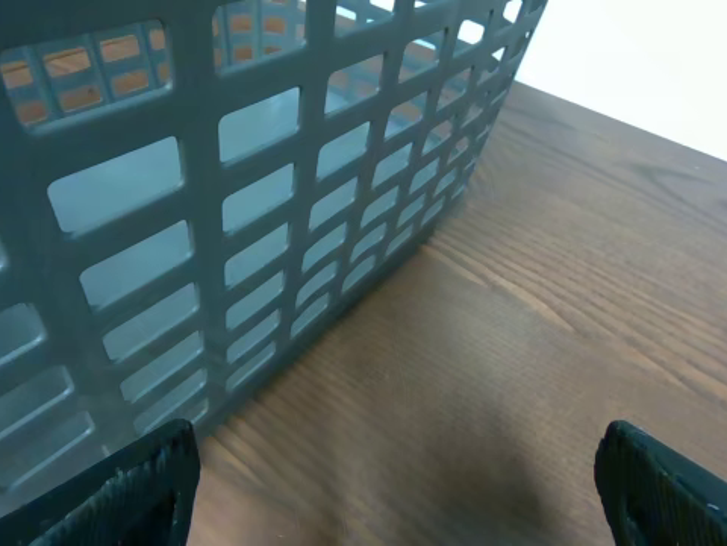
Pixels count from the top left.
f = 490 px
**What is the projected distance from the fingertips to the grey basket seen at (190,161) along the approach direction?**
around 1.4 in

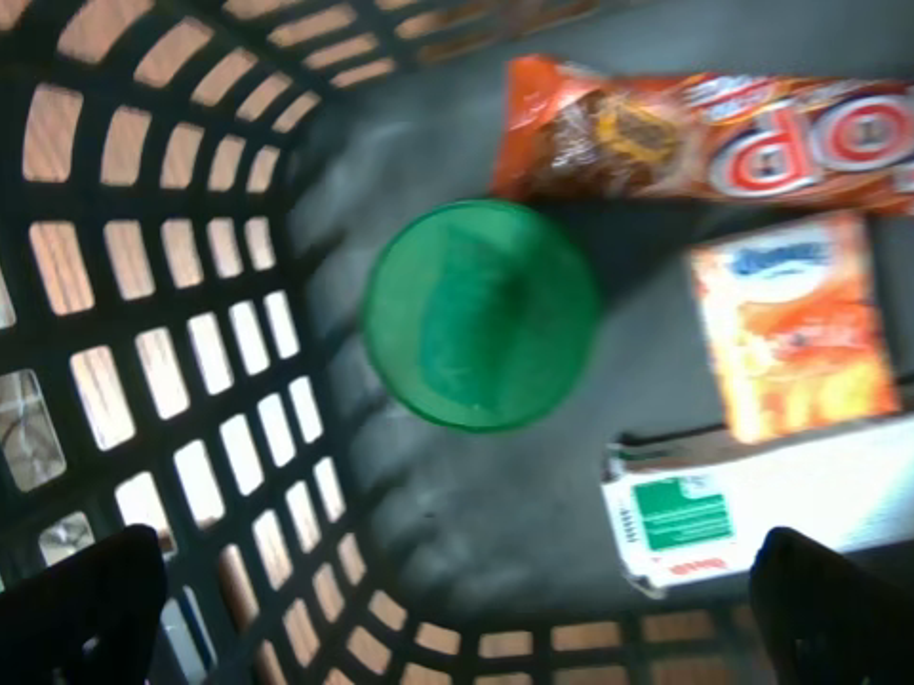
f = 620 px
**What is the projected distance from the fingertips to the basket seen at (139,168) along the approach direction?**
around 4.1 in

